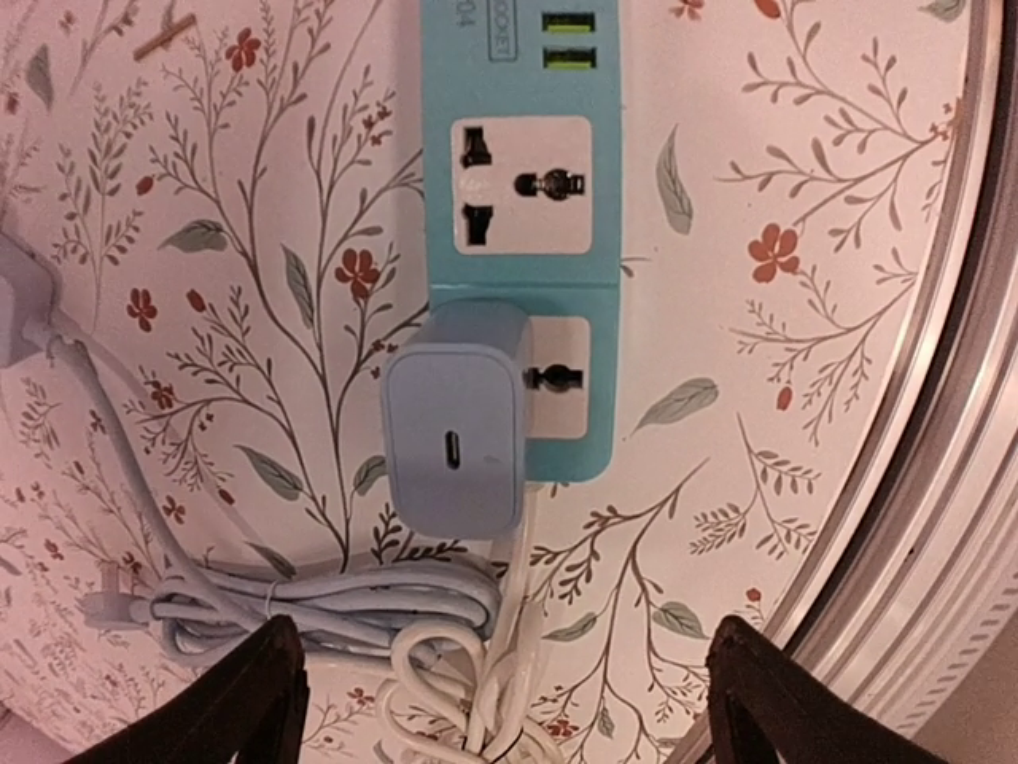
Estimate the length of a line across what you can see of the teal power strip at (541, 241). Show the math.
Physical span ≈ 4.8 cm
Opposite edges: (427, 241), (621, 241)
Span in the image = 621 - 427 = 194 px
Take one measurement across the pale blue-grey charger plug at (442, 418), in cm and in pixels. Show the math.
Physical span ≈ 2.8 cm
Opposite edges: (384, 416), (527, 422)
Span in the image = √((527 - 384)² + (422 - 416)²) = 143 px
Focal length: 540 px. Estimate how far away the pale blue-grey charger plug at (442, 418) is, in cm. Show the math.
Distance = focal length × physical span / span in the image = 540 × 2.8 / 143 = 10.6 cm
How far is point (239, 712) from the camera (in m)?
0.066
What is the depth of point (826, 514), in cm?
18.1
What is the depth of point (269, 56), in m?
0.145
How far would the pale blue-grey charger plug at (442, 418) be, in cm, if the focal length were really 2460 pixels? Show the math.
Distance = focal length × physical span / span in the image = 2460 × 2.8 / 143 = 48.2 cm
